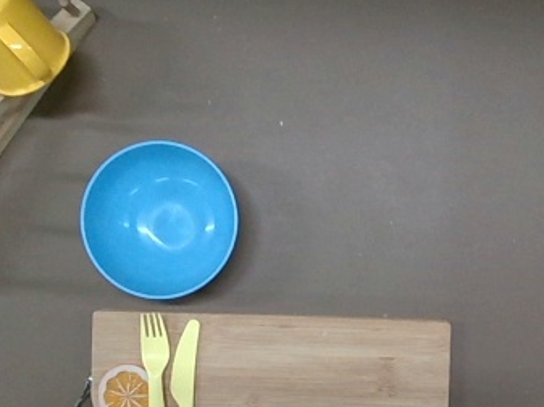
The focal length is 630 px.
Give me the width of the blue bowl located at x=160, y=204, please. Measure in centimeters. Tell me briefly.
Somewhere near 13.3 cm.
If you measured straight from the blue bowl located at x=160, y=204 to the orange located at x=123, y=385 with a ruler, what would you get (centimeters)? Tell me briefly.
~17.0 cm
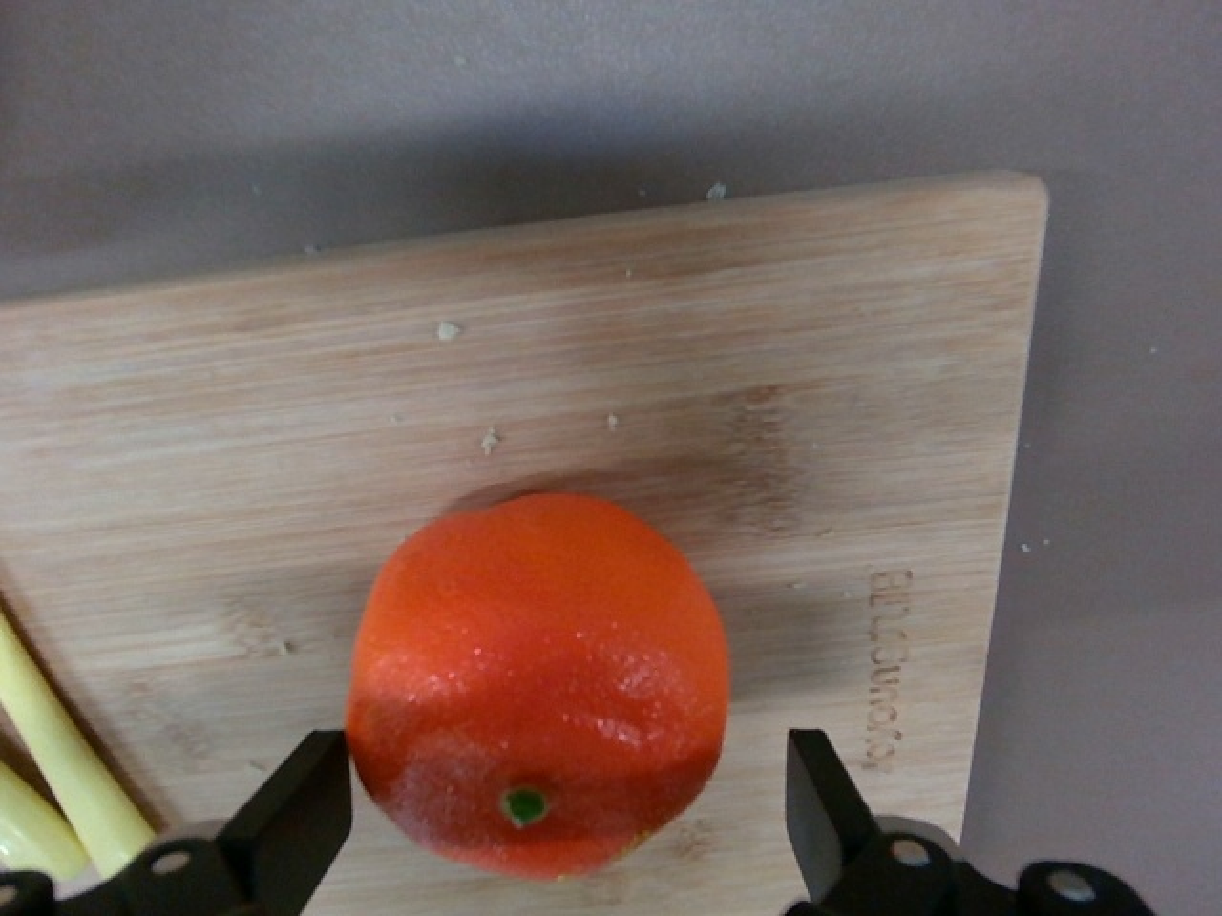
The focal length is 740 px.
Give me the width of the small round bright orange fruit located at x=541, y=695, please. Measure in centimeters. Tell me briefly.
Somewhere near 6.8 cm.
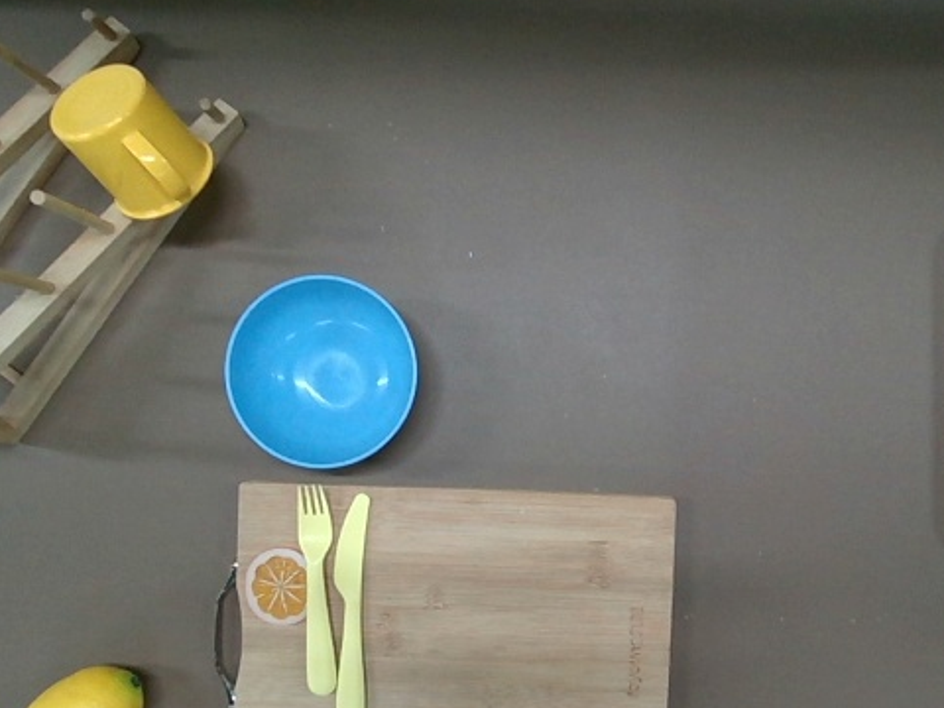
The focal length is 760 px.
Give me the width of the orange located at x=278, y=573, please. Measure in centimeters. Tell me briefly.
Somewhere near 4.6 cm.
